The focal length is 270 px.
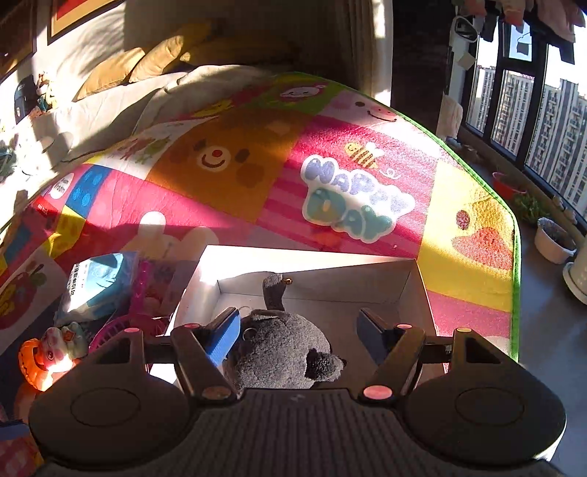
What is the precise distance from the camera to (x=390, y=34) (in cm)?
51.4

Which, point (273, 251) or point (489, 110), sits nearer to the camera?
point (273, 251)

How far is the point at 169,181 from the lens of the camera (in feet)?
1.145

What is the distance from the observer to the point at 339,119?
375 mm

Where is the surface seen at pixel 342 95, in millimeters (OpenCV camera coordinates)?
(82, -269, 426)

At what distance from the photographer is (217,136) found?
0.372 m

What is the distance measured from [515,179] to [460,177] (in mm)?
2179

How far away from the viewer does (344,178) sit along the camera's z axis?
332 mm

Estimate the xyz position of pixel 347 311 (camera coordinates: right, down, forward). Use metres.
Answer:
(0.051, 0.064, 0.266)

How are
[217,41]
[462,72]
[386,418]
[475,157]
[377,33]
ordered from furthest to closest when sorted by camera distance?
[462,72] → [475,157] → [217,41] → [377,33] → [386,418]

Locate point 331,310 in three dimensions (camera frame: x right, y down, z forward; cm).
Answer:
(3.5, 6.3, 26.7)

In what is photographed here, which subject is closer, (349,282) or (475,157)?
(349,282)

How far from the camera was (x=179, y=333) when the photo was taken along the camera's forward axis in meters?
0.087

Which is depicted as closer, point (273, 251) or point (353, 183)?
point (273, 251)

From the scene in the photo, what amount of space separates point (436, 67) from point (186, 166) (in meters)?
0.847

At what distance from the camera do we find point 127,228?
34.6cm

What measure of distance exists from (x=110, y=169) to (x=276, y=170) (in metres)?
0.301

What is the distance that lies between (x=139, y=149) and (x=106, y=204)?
112mm

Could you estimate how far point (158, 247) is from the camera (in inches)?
12.90

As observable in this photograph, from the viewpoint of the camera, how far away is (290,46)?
2.568 feet

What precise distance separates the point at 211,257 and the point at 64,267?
27.7cm

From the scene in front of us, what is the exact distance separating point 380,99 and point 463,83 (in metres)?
3.154

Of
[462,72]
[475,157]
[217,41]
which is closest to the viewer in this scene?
[217,41]
